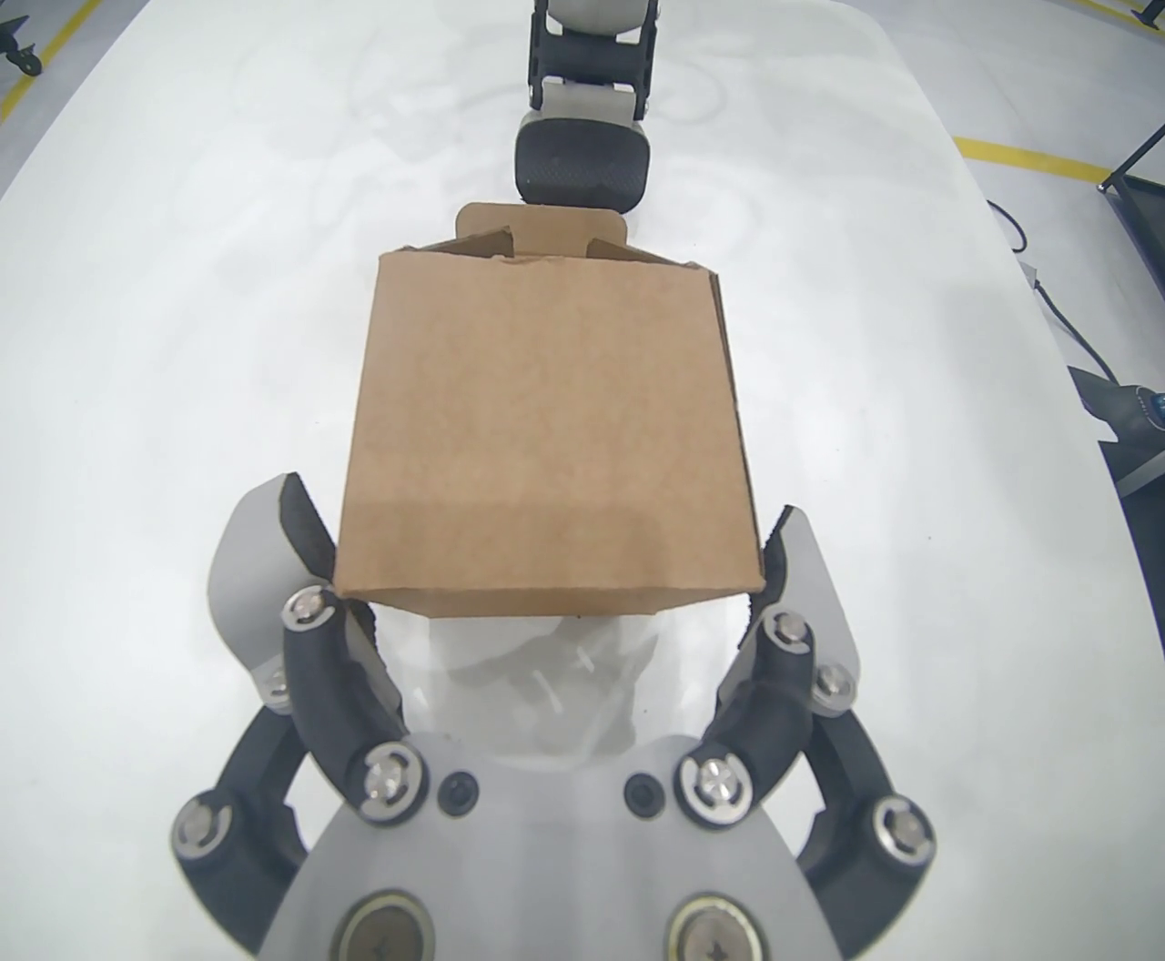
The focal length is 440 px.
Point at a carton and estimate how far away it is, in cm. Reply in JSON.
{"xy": [546, 429], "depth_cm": 8.7}
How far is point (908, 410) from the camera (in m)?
0.20
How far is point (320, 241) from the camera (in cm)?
20.4
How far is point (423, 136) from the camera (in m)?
0.23
